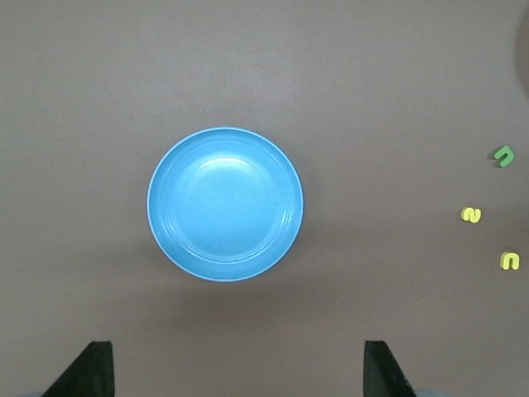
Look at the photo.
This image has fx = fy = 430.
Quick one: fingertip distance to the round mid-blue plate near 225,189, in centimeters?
40.0 centimeters.

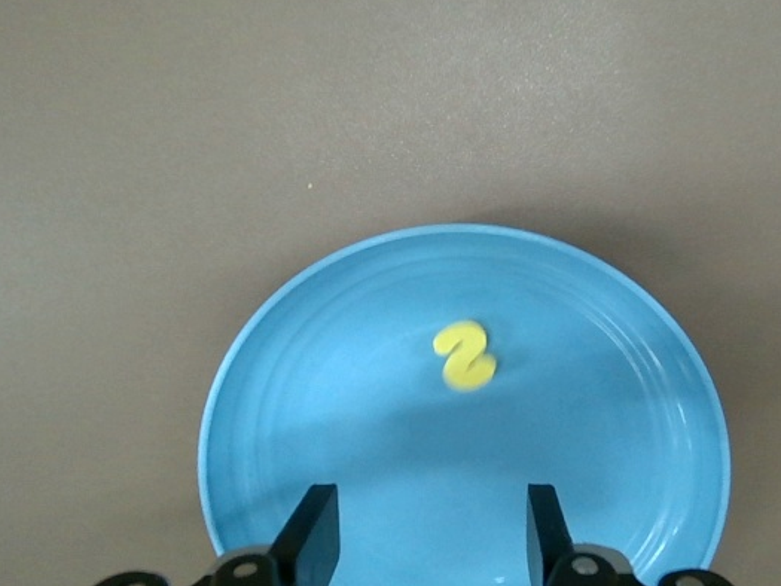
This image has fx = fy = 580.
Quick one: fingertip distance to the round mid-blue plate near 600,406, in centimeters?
8.7 centimeters.

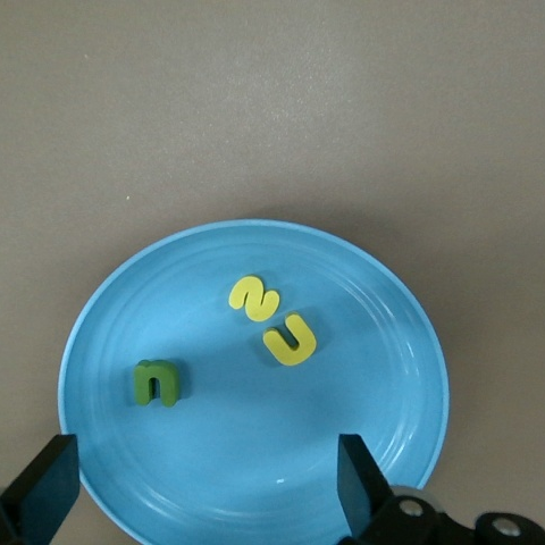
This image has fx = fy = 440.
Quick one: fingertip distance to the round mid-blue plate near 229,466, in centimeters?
9.5 centimeters.

